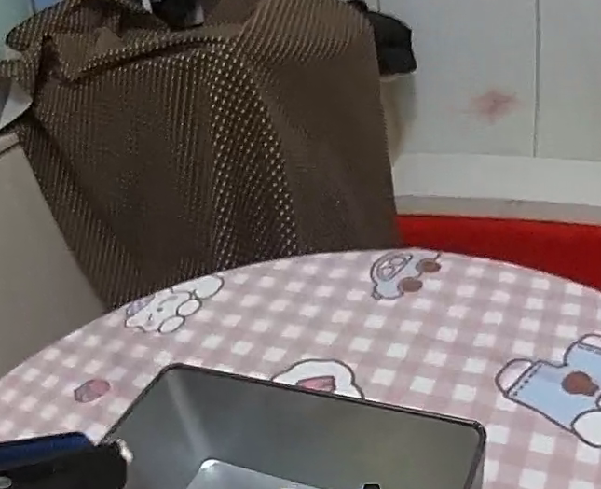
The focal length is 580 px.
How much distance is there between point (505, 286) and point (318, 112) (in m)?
0.642

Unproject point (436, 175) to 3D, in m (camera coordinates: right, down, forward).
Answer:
(0.335, -0.179, 1.413)

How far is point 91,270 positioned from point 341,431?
3.235 ft

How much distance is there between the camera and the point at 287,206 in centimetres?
86.3

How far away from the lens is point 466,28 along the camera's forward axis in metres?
1.376

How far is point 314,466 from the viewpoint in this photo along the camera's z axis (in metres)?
0.248

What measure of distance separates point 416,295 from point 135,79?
64.8 centimetres

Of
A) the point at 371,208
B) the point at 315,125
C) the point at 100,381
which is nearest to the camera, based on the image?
the point at 100,381

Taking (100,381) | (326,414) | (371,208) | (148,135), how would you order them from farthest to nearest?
(371,208), (148,135), (100,381), (326,414)

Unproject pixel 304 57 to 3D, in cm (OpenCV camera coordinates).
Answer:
(0.4, -30.8, 91.0)

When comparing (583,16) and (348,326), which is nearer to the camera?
(348,326)

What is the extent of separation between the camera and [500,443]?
0.867ft

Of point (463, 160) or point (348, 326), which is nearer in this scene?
point (348, 326)

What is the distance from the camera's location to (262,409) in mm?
240

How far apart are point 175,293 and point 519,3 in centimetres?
125.0

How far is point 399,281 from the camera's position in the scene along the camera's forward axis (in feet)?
1.335

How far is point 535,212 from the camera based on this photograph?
1227mm

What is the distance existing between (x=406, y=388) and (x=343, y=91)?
2.680 ft

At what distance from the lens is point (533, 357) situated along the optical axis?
0.316 meters

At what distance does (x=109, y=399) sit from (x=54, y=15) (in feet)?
3.096

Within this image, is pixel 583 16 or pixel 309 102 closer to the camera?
pixel 309 102

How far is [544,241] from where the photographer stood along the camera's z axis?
1.194 m

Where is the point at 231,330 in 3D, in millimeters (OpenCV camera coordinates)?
(-47, 58, 391)
